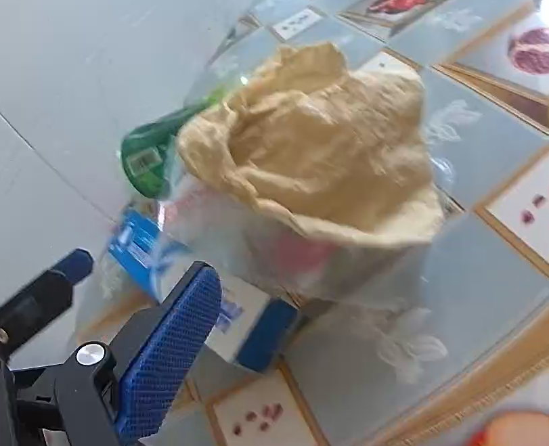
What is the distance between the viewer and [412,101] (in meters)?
0.200

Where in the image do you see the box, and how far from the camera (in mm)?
(248, 325), 226 mm

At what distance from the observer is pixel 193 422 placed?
0.830 ft

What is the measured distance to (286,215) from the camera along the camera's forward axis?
19.1cm

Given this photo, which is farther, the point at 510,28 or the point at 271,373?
the point at 510,28

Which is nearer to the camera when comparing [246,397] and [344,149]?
[344,149]

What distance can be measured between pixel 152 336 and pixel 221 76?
18.01 inches

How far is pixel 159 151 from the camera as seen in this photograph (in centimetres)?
35.5

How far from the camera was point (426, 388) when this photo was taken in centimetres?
18.3

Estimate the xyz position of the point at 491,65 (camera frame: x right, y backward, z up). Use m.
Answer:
(0.162, -0.269, 0.119)

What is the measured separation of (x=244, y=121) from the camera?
0.709 ft

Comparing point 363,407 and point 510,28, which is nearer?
point 363,407

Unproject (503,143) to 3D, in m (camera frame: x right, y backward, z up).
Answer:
(0.142, -0.228, 0.047)

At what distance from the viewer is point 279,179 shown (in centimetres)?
20.1

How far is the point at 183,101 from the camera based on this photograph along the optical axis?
56.7 centimetres

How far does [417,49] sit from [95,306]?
0.395 metres

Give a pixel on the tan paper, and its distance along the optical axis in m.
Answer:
[311, 147], 0.199 m

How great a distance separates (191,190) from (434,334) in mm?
153

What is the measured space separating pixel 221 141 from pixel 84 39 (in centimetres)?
36.3
